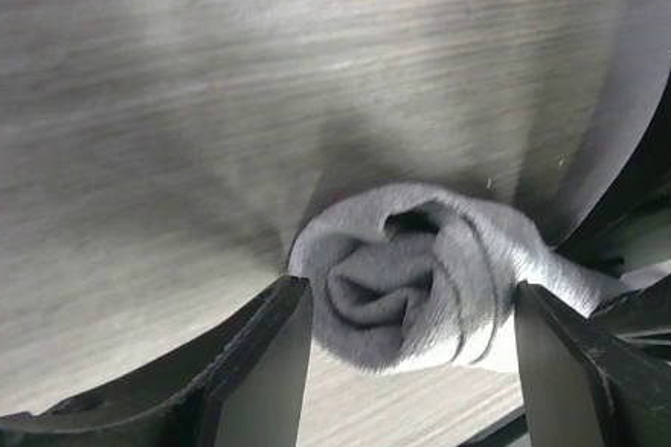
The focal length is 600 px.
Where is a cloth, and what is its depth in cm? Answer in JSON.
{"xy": [415, 267], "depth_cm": 16.7}
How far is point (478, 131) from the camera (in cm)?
17.6
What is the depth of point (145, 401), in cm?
7.4
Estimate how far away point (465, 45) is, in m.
0.15
